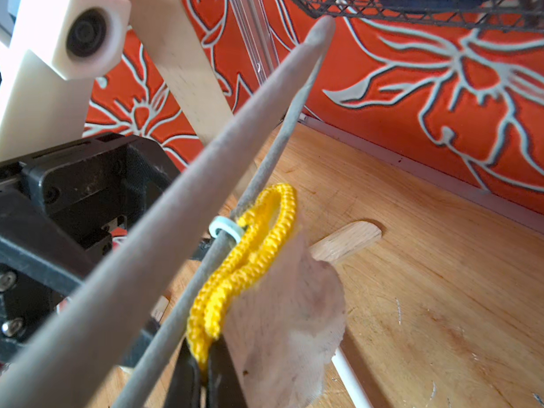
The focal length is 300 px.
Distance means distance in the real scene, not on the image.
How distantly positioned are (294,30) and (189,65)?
14.61 inches

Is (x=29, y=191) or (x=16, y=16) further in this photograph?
(x=29, y=191)

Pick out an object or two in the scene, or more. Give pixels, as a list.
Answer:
- hanger [110,279]
- glove [283,326]

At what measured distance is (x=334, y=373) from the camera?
13.14 inches

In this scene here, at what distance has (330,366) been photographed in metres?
0.336

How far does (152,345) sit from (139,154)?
0.327 feet

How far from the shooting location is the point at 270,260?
0.099 meters

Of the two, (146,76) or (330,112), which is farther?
(330,112)

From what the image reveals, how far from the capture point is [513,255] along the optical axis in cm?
35.9

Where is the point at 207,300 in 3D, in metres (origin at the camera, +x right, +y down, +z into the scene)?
(-0.019, 0.026, 0.086)

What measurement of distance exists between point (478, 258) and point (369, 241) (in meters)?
0.098

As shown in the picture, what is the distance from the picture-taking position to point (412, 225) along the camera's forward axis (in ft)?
1.313

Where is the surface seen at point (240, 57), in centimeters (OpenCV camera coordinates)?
(-5.9, -24.7, 52.2)

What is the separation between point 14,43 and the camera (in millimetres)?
84

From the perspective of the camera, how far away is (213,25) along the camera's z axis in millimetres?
461

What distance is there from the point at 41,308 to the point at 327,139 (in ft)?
1.527

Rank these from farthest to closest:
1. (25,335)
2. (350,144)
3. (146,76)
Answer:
(350,144)
(146,76)
(25,335)

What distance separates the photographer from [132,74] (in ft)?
1.359
